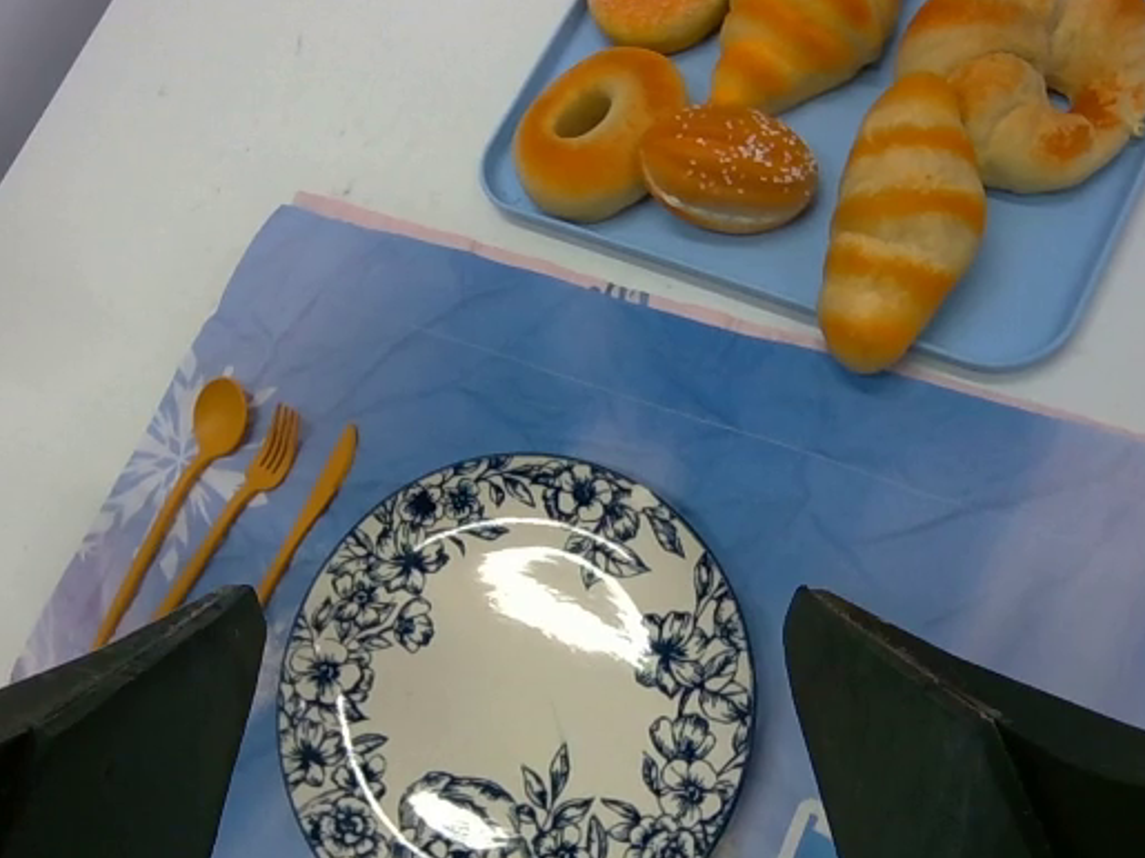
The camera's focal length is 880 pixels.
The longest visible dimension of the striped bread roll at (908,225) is one hundred twenty-nine millimetres.
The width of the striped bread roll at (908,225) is fifty-nine millimetres.
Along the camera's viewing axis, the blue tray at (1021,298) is three hundred eighty-three millimetres out.
